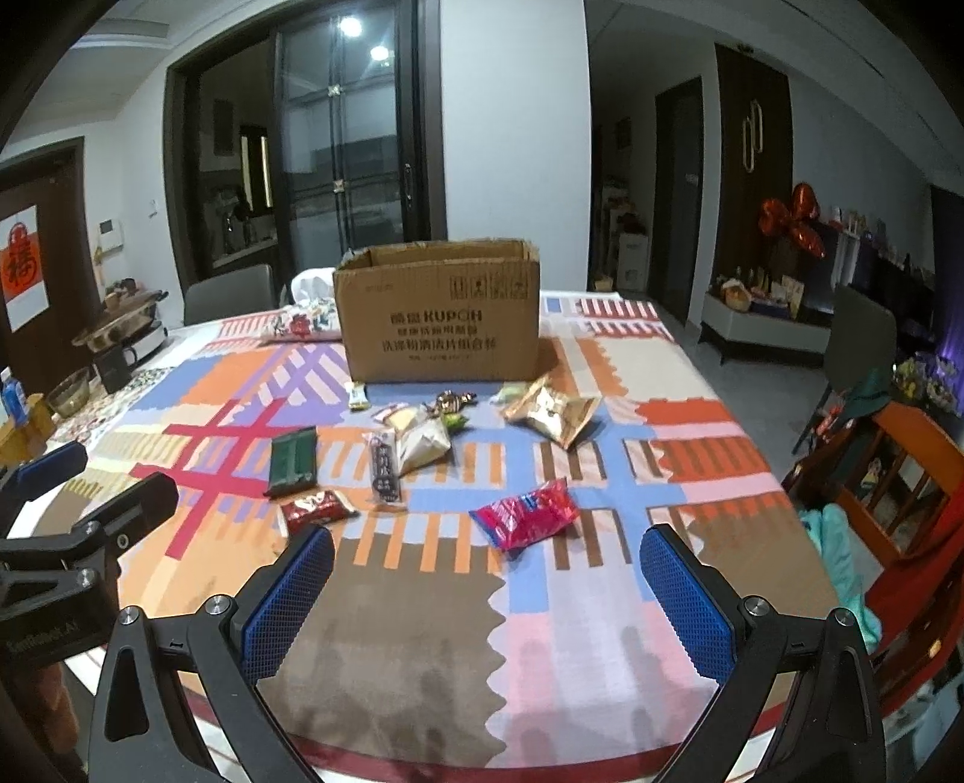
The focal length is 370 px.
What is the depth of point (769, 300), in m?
1.864
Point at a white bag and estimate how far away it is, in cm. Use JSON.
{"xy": [425, 444], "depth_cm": 31.5}
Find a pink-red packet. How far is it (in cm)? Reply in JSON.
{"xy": [525, 514], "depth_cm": 25.2}
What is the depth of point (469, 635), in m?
0.200
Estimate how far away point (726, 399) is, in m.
1.747
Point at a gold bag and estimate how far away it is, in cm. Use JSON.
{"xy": [552, 409], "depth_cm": 35.0}
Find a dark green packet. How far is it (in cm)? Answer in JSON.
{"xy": [293, 460], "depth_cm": 32.4}
